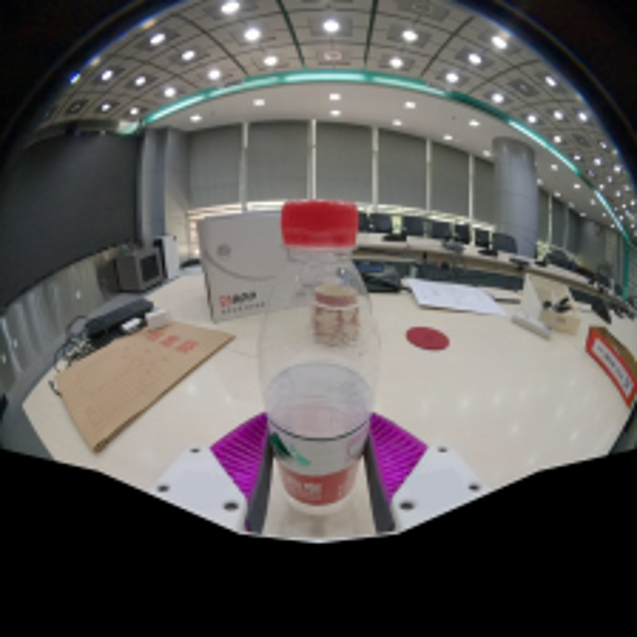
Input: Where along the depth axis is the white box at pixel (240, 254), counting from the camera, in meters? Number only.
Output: 0.471
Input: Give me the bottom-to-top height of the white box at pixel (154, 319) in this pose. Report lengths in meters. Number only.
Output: 0.033
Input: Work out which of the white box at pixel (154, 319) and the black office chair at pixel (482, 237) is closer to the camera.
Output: white box
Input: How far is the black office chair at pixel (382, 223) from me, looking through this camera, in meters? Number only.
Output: 4.722
